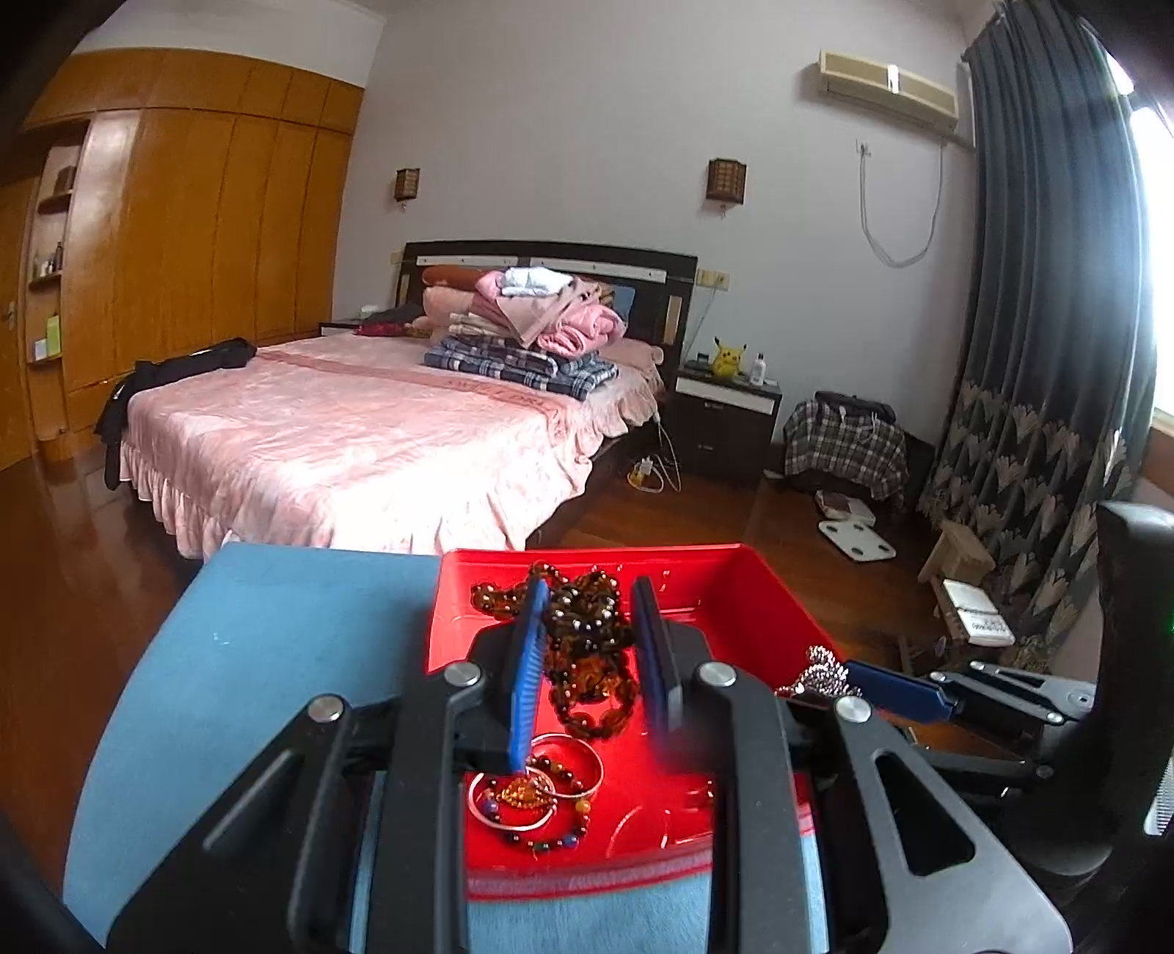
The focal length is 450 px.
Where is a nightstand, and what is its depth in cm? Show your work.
Location: (719, 425)
Edges: (666, 413), (771, 437)
Size in the image = √((771 - 666)² + (437 - 413)²) = 108 px
Real size ≈ 49.5 cm
Distance from the camera = focal length · real size / size in the image = 450 · 49.5 / 108 = 206.2 cm
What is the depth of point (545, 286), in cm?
128.1
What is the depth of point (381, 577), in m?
0.37
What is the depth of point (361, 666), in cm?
27.2
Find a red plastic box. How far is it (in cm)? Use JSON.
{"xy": [650, 833], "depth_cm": 19.0}
